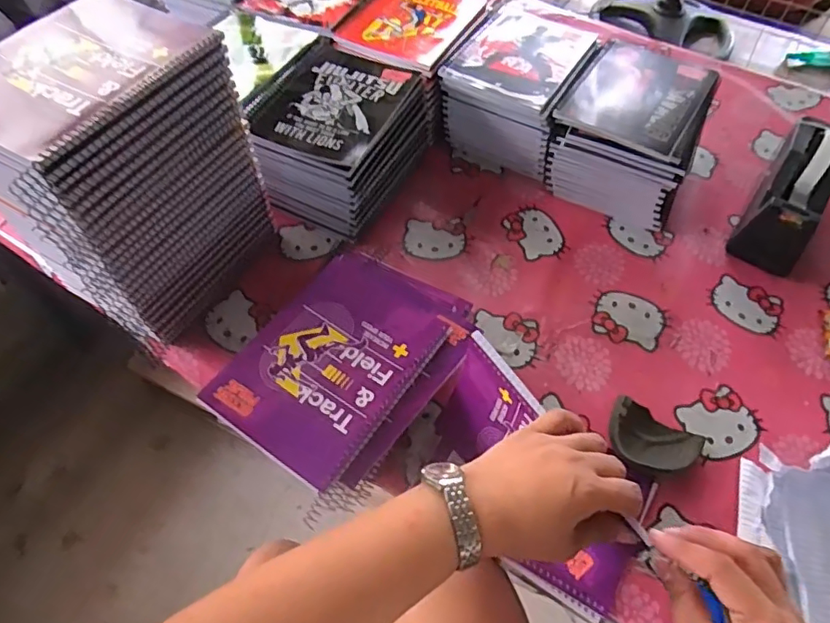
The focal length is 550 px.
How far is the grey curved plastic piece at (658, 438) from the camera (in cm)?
55.7
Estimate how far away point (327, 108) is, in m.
0.682
